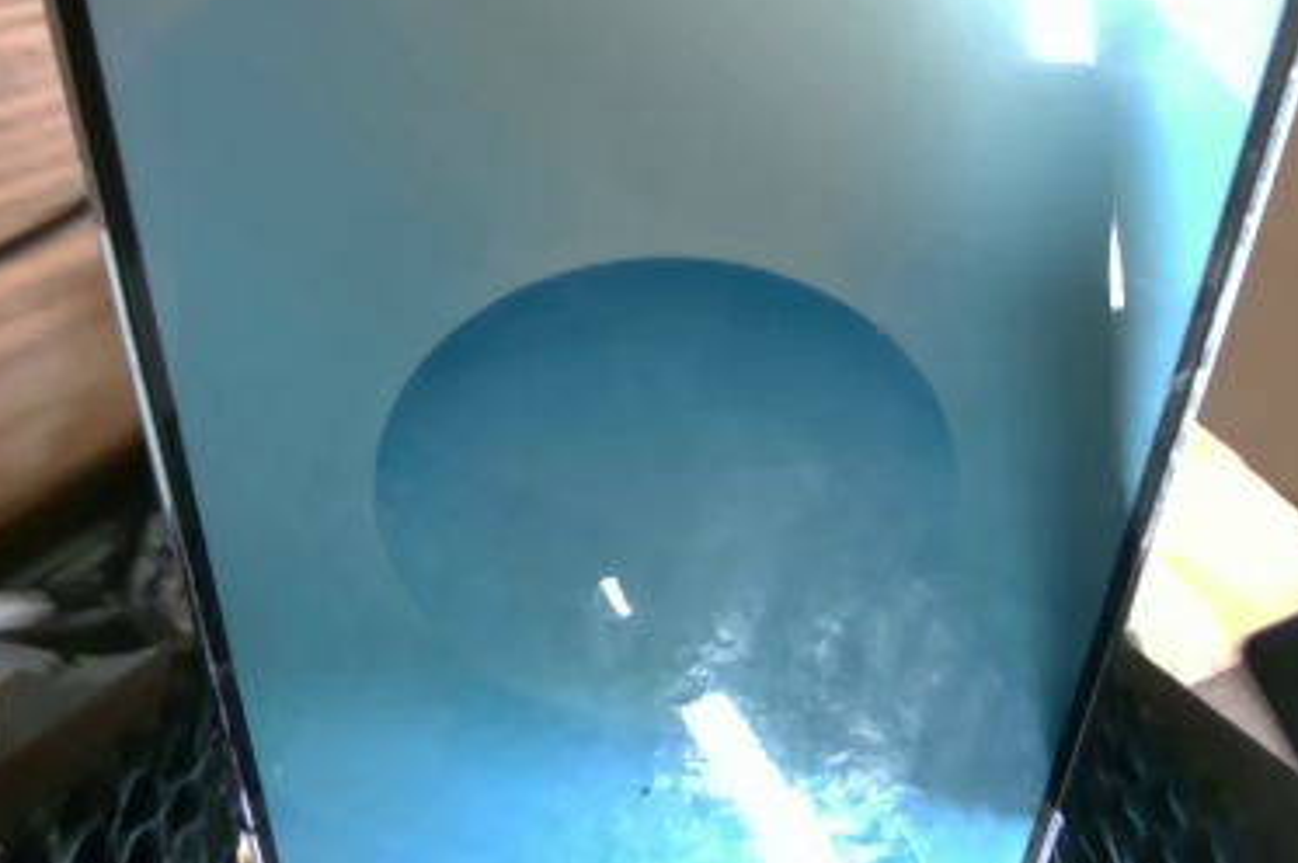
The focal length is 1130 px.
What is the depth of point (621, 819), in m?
0.090
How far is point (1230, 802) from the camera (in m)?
0.066
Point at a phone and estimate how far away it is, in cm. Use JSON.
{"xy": [680, 133], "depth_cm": 6.5}
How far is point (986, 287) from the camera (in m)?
0.070
